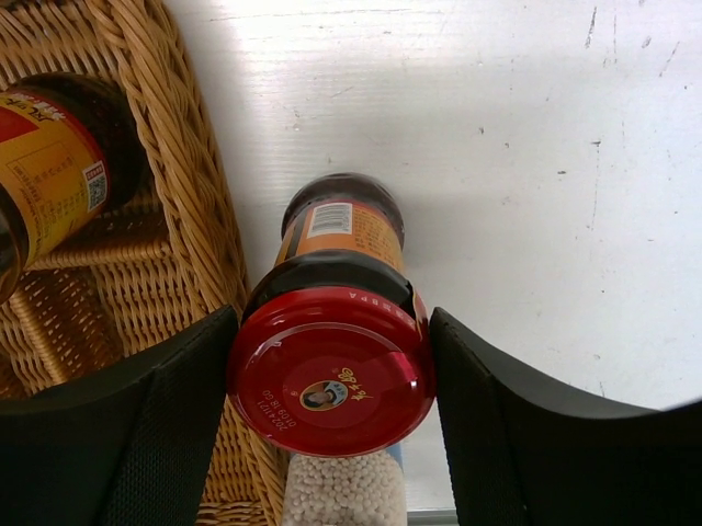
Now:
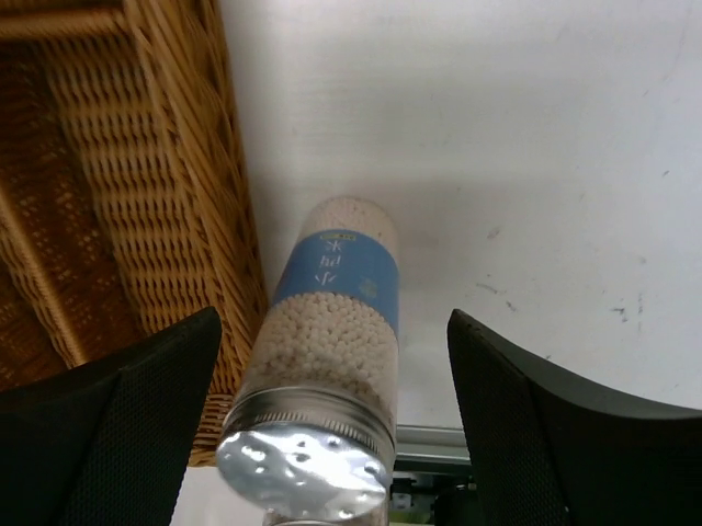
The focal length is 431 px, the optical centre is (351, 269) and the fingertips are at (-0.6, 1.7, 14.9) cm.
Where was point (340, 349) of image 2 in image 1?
[360, 496]
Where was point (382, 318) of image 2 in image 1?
[388, 455]
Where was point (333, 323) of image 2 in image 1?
[351, 471]
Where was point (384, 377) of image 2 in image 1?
[397, 514]
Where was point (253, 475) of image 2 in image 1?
out of view
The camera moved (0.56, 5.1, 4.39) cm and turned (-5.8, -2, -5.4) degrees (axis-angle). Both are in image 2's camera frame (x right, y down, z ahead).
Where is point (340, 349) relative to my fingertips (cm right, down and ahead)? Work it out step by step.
Same point in image 1: (360, 496)
Lens distortion: small
Without the rotation = (360, 496) rotated by (5.8, 2, 5.4) degrees = (356, 444)
Parallax in y = 444 - 349 = 95 px
Pixels from centre = 444 - 269 = 175 px
Depth = (focal length * move down - pixels from centre * move ahead) / parallax = (431 * 5.1 - 175 * 4.39) / 95 = (2198.1 - 768.25) / 95 = 1429.85 / 95 = 15.1 cm
Right of the camera = (x - centre x) * depth / focal length = (340 - 351) * 15.1 / 431 = -0.4 cm
Down from the camera = (y - centre y) * depth / focal length = (349 - 269) * 15.1 / 431 = 2.8 cm
From the fingertips = (right, down, depth) - fingertips = (-0.4, 2.8, 15.1) - (-0.6, 1.7, 14.9) = (0.2, 1.1, 0.2) cm
Would the fingertips close on that exact spot? yes
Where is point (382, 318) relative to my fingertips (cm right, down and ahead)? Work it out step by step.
Same point in image 1: (388, 455)
Lens distortion: small
Without the rotation = (388, 455) rotated by (5.8, 2, 5.4) degrees = (386, 409)
Parallax in y = 409 - 318 = 91 px
Pixels from centre = 409 - 269 = 140 px
Depth = (focal length * move down - pixels from centre * move ahead) / parallax = (431 * 5.1 - 140 * 4.39) / 91 = (2198.1 - 614.6) / 91 = 1583.5 / 91 = 17.4 cm
Right of the camera = (x - centre x) * depth / focal length = (382 - 351) * 17.4 / 431 = 1.3 cm
Down from the camera = (y - centre y) * depth / focal length = (318 - 269) * 17.4 / 431 = 2.0 cm
From the fingertips = (right, down, depth) - fingertips = (1.3, 2.0, 17.4) - (-0.6, 1.7, 14.9) = (1.9, 0.3, 2.5) cm
Would the fingertips close on that exact spot? no
